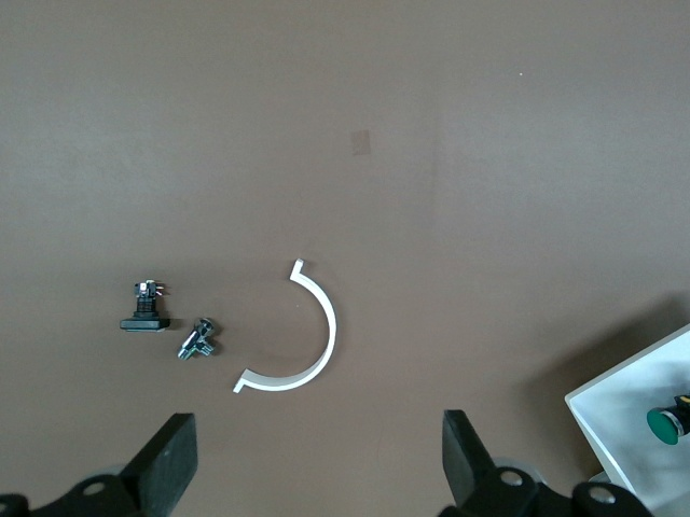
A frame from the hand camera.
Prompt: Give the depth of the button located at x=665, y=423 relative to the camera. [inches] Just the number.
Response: 20.5

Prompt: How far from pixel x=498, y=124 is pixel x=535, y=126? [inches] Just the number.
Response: 1.8

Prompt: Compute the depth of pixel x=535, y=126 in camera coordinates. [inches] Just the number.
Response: 20.5

